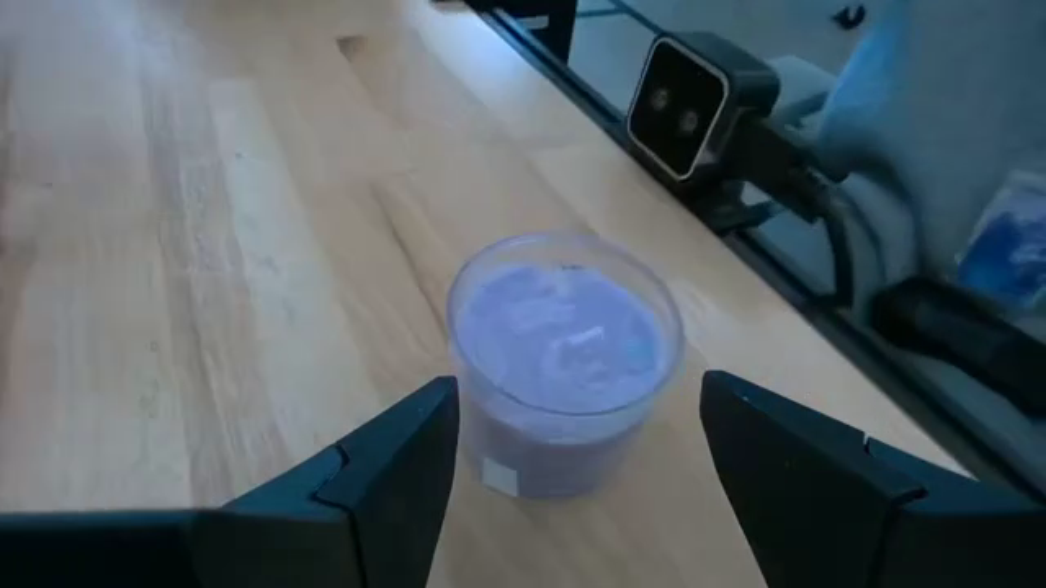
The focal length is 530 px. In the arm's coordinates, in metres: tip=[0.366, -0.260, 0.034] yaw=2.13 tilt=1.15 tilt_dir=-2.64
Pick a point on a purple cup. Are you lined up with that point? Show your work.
Purple cup: at (564, 379)
Where the gripper would land if lowered vertically: (574, 398)
Error right in the image ≈ -0.002 m
Error up in the image ≈ 0.005 m
Image right, in the arm's axes = (cos(yaw), sin(yaw)) = (cos(2.13), sin(2.13)) = (-0.531, 0.848)
Image up, in the arm's axes = (-sin(yaw), cos(yaw)) = (-0.848, -0.531)
Move = error right * image right + error up * image up = -0.002 * (-0.531, 0.848) + 0.005 * (-0.848, -0.531) = (-0.003, -0.004) m
Target = tip + move = (0.366, -0.260) + (-0.003, -0.004) = (0.363, -0.264) m
Length of the move = sqrt((-0.003)^2 + (-0.004)^2) = 0.005 m
Lined up (within 0.02 m)? 0.005 < 0.02, so yes
